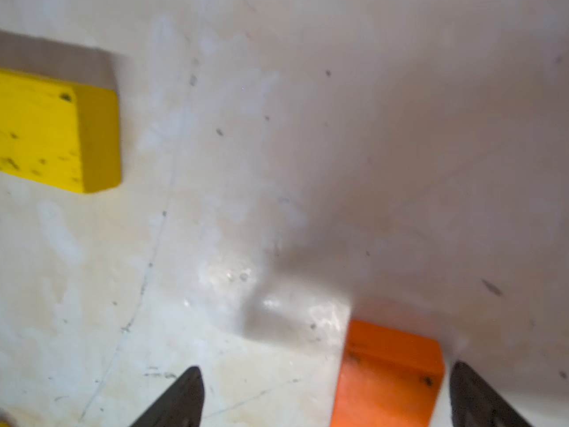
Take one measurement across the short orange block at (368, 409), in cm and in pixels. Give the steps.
Real span ≈ 2.9 cm
Edge pixels: (334, 403), (429, 421)
Apparent span = √((429 - 334)² + (421 - 403)²) = 97 px
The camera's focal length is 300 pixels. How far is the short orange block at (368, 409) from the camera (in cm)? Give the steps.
Distance = focal length · real span / apparent span = 300 · 2.9 / 97 = 9.0 cm
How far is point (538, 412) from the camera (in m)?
0.10
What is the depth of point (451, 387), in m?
0.10
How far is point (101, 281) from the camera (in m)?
0.12
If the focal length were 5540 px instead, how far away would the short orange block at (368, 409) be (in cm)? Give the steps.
Distance = focal length · real span / apparent span = 5540 · 2.9 / 97 = 165.6 cm
